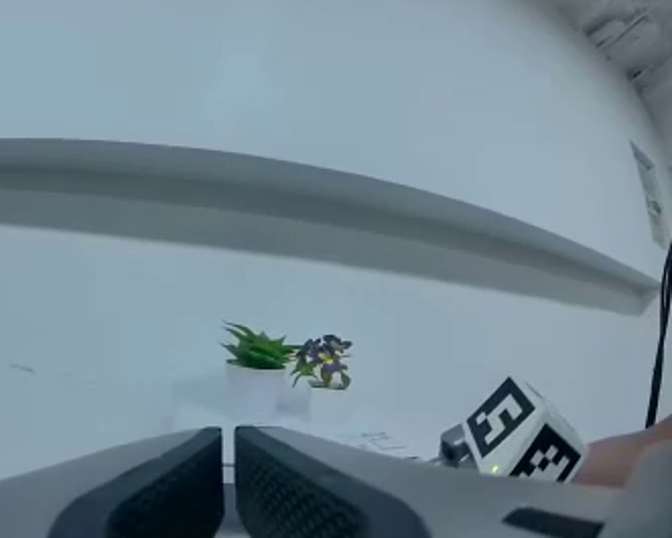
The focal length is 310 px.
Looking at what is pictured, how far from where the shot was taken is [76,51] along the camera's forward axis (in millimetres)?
441

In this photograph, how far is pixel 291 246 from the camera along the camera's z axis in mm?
735

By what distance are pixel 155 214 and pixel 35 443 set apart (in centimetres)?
63.2

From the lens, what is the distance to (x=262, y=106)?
23.23 inches

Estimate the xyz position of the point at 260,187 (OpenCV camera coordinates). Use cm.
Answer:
(-17.1, -19.6, 70.4)

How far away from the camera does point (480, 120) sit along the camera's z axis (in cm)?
85.2

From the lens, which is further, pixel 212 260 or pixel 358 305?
pixel 358 305

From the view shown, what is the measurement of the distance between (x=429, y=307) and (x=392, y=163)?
40.3cm

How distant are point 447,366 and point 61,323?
1008 mm

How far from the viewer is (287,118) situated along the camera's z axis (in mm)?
607

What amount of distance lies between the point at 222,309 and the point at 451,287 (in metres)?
0.647

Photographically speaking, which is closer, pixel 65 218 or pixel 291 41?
pixel 65 218

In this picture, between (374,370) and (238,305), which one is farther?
(374,370)

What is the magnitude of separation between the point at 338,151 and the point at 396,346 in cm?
50.1

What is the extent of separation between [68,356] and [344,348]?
1.964 feet

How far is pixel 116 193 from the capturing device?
57.8cm

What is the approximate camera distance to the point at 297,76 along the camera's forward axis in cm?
63.8

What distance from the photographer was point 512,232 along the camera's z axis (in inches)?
37.13

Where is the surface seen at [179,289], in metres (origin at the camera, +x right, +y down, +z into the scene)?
(-0.340, 0.044, 0.611)

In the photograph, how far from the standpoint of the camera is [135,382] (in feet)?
1.762

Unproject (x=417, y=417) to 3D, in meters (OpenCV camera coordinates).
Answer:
(0.238, 0.396, 0.821)
